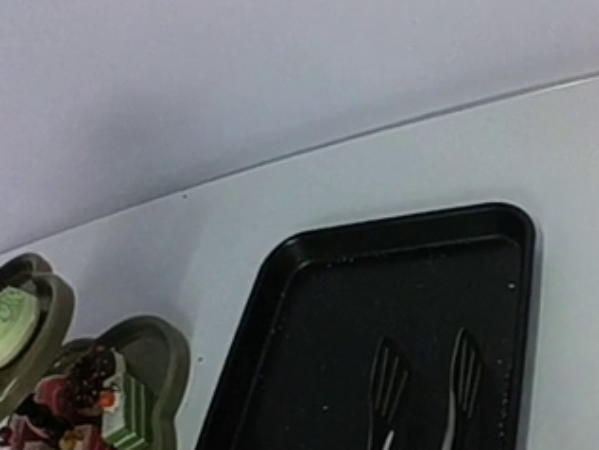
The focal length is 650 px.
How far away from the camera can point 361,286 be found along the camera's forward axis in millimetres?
527

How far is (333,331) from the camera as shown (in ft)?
1.665

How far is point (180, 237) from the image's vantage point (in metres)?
0.726

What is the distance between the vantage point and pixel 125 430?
50.7cm

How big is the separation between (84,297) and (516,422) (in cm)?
56.4

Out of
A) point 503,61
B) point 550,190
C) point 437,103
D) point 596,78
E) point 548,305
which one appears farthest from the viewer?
point 437,103

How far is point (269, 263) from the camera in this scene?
56.8 centimetres

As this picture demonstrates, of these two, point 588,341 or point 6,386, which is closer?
point 588,341

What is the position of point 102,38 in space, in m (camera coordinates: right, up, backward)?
(-0.220, 0.206, -0.681)

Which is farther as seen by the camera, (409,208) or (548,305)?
(409,208)

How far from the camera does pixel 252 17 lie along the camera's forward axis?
62.8 centimetres

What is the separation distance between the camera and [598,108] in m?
0.525

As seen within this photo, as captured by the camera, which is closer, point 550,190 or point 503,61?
point 550,190

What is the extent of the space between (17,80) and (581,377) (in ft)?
2.313

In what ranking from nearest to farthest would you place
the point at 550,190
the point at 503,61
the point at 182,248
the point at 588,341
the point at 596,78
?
1. the point at 588,341
2. the point at 550,190
3. the point at 596,78
4. the point at 503,61
5. the point at 182,248

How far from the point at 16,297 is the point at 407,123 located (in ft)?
1.362

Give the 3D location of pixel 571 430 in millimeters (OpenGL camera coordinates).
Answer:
(161, -122, -350)

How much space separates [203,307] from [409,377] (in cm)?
24.6

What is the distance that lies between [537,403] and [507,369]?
35 millimetres

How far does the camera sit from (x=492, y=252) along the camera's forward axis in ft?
1.566

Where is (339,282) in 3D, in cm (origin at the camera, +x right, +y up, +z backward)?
(3.3, -4.8, -54.3)

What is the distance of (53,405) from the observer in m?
0.583

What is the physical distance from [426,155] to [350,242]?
0.394 ft
